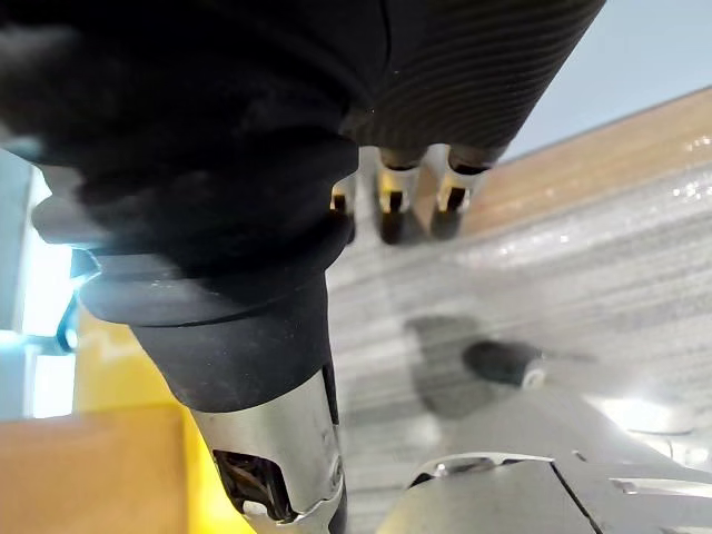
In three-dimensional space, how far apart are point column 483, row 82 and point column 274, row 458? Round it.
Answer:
10 cm
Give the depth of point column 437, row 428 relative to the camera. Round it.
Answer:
55 cm
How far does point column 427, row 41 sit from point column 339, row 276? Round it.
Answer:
58 cm
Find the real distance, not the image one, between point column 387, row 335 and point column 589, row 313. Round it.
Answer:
31 cm
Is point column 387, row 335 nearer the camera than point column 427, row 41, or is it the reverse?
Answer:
point column 427, row 41
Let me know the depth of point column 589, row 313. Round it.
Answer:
50 cm
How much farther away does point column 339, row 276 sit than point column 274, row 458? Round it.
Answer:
56 cm
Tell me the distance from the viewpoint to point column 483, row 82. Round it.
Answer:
8 cm
